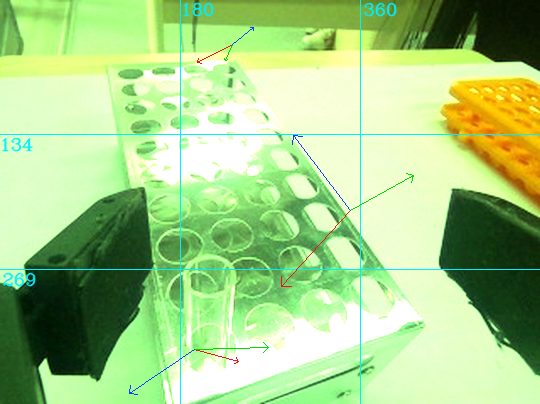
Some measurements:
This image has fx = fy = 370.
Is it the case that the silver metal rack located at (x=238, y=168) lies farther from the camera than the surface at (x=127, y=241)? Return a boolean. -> True
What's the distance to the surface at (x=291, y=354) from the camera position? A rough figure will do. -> I'd estimate 13 cm.
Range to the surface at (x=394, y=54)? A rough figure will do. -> Looks like 62 cm.
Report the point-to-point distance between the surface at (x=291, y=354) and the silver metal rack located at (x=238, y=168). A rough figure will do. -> Approximately 10 cm.
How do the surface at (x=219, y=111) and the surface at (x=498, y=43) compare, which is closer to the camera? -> It looks like the surface at (x=219, y=111) is nearer.
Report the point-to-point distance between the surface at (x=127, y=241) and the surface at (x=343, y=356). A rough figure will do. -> I get 10 cm.
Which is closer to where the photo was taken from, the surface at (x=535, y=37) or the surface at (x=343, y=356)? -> It's the surface at (x=343, y=356).
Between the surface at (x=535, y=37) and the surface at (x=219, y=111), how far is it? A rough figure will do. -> Roughly 133 cm in a straight line.
